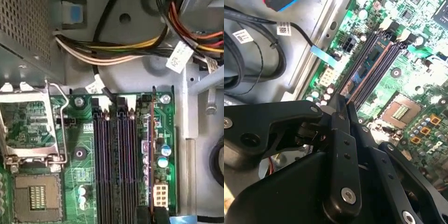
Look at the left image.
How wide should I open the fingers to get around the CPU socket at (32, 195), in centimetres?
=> 4.0 centimetres.
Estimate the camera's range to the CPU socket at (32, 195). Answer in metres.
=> 0.227 metres.
